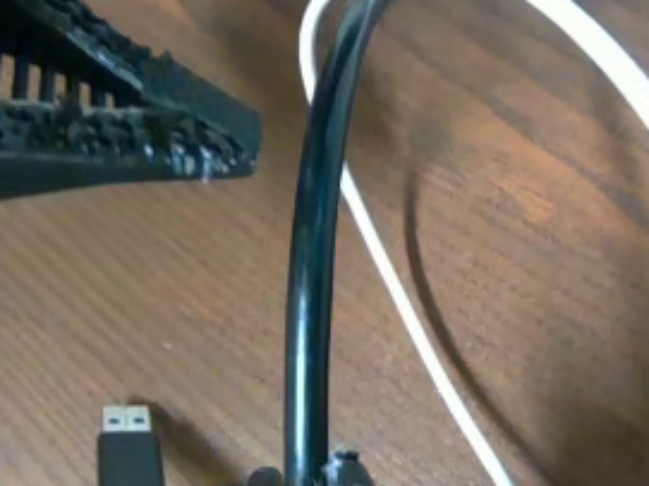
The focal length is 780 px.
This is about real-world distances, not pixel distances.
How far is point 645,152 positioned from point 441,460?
0.307 feet

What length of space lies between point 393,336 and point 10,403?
0.105m

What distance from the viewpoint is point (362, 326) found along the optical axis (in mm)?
196

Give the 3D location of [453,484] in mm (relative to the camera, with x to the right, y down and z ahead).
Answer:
(29, 55, 176)

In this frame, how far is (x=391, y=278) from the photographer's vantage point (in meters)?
0.199

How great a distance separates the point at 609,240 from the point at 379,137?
66 millimetres

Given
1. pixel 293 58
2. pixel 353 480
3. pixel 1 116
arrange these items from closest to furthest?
pixel 353 480
pixel 1 116
pixel 293 58

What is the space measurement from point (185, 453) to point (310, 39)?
0.123 metres

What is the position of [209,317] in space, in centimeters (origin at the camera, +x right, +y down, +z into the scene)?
(-3.1, 2.0, 20.5)

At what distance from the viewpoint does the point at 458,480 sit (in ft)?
0.579

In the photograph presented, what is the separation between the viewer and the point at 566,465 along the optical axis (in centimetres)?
17.4

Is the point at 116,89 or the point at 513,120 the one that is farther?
the point at 513,120

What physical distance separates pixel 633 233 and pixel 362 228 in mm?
67

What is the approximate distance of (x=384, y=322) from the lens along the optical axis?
196 millimetres

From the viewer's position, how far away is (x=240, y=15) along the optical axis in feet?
0.808

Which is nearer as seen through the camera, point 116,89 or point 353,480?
point 353,480

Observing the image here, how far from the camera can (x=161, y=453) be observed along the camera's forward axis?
0.597ft

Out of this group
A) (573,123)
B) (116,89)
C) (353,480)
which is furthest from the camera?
(573,123)

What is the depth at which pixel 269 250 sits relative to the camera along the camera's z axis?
21.0 centimetres

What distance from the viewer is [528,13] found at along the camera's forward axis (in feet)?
0.738

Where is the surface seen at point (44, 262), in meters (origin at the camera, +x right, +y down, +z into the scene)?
(-0.082, 0.006, 0.223)

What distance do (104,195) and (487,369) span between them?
121 millimetres

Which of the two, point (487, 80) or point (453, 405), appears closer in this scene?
point (453, 405)
